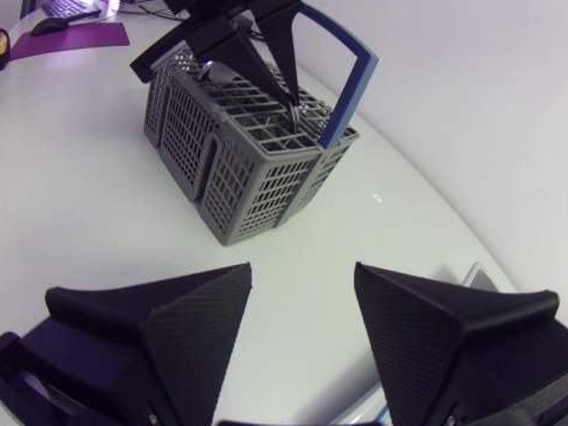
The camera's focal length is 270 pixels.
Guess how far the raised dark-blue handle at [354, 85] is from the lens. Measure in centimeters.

17.9 centimeters, roughly.

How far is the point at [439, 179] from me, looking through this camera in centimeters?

59.7 centimeters.

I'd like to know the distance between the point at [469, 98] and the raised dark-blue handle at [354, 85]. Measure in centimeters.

Straight line: 51.9 centimeters.

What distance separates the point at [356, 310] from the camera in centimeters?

About 27.4 centimeters.

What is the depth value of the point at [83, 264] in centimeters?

The depth is 18.4 centimeters.

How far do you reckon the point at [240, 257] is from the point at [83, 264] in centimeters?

It comes to 15.5 centimeters.

